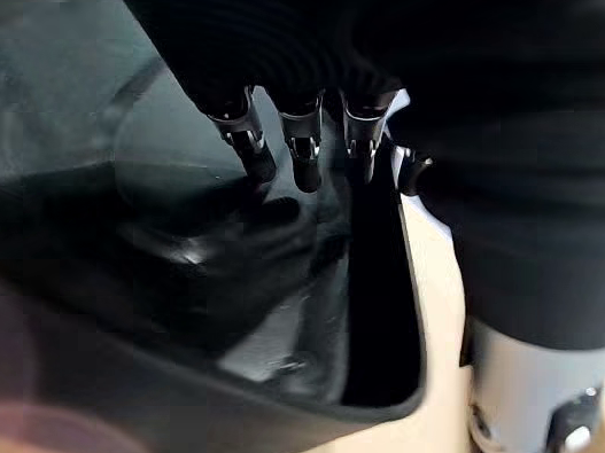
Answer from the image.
Operator: What depth does the camera see the point at (13, 148) at?
(A) 3 inches (B) 5 inches (C) 23 inches (D) 11 inches
Robot: (B) 5 inches
Operator: Which object, the point at (149, 428) or the point at (146, 147), has more distance to the camera?
(A) the point at (146, 147) (B) the point at (149, 428)
Robot: (A) the point at (146, 147)
Operator: is the point at (35, 329) closer than 7 inches to the camera
(A) Yes (B) No
Robot: (A) Yes
Operator: Tell me whether the point at (516, 311) is closer to the camera than the point at (48, 126).
(A) No (B) Yes
Robot: (B) Yes
